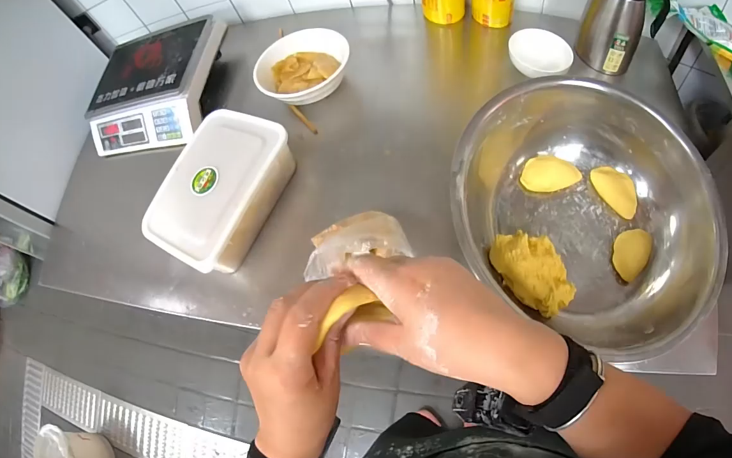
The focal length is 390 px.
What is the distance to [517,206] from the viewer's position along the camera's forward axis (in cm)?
59.2

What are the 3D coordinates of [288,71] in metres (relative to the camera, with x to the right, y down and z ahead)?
(-0.151, -0.317, 0.731)

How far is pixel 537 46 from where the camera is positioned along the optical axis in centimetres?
62.6

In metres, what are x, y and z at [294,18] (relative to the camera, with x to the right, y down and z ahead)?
(-0.178, -0.547, 0.899)

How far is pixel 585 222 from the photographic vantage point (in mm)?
558

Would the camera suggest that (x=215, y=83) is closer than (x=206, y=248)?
No

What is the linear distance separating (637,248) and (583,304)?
12.6 centimetres

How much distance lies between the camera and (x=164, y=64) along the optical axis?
0.740 metres

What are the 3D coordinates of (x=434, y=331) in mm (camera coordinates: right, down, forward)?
(40, 59, 221)

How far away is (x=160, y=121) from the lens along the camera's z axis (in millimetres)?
763

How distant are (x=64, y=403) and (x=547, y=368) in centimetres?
236.1

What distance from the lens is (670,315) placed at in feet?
1.355

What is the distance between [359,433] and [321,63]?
3.638 feet

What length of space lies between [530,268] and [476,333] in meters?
0.309

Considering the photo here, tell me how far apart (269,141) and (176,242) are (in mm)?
219

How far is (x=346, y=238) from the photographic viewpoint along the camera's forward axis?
1.719 ft

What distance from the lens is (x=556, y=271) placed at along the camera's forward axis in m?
0.500

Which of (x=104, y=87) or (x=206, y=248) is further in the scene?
(x=104, y=87)

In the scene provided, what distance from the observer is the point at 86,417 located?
1458mm

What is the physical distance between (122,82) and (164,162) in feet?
0.812
